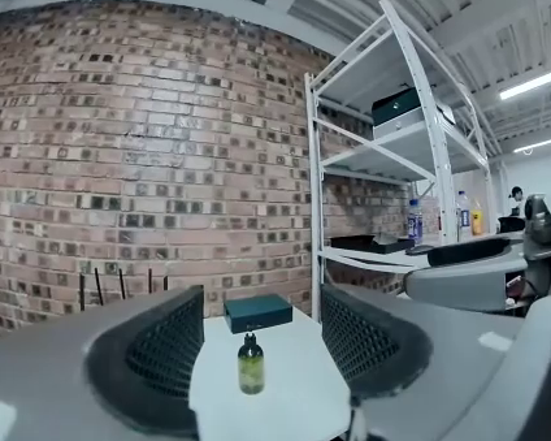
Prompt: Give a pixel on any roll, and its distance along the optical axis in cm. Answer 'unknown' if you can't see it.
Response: unknown

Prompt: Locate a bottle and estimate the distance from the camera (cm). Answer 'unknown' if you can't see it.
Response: (251, 366), 38.3 cm

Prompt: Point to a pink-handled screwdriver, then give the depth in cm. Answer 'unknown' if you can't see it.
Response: unknown

